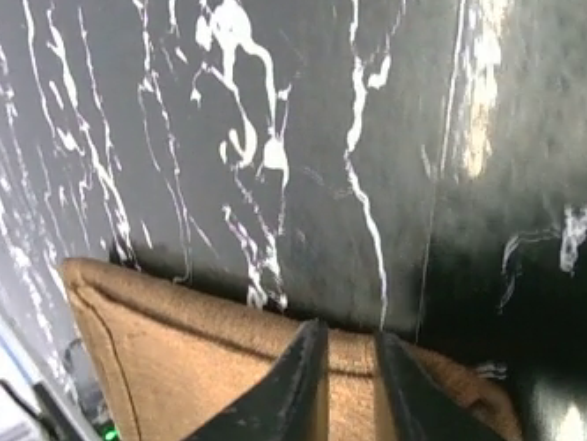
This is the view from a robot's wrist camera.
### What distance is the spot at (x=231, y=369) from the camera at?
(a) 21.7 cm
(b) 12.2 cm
a

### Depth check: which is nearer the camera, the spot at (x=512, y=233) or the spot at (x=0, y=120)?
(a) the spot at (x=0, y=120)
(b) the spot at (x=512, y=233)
b

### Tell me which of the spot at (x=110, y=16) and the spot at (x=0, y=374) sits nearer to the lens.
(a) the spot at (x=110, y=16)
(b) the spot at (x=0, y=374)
a

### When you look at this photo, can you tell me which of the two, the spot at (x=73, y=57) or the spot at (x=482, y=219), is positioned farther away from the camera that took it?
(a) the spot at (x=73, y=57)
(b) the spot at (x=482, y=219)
a

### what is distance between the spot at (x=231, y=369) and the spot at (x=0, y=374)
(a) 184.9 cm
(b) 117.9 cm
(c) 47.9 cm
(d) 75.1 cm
d

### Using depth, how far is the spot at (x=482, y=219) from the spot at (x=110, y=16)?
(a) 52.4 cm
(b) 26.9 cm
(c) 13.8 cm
c

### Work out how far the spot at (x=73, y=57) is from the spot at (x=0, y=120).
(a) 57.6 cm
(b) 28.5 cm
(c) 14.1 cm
c

